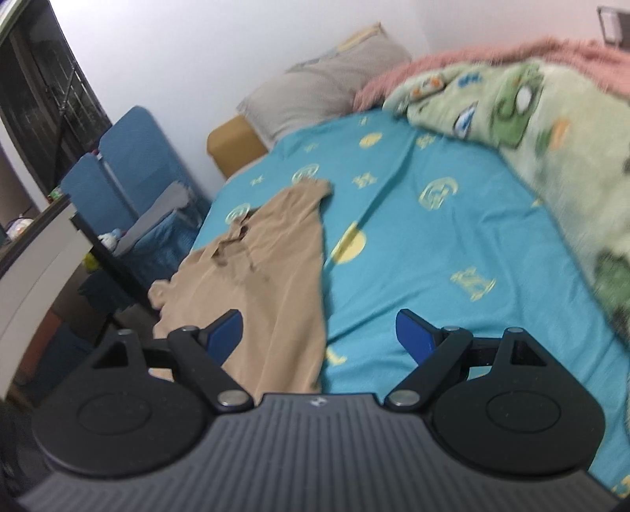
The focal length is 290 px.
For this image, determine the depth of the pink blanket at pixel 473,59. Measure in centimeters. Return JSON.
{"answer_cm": 54.6}
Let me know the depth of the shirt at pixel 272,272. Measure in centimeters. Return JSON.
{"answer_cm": 42.9}
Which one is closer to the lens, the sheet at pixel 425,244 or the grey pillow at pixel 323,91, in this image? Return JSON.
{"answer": "sheet"}
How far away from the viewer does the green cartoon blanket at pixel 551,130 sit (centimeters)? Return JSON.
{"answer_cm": 24.1}
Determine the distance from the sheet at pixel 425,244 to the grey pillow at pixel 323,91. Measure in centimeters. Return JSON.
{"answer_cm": 81.4}
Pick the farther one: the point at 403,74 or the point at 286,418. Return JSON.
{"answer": "point at 403,74"}
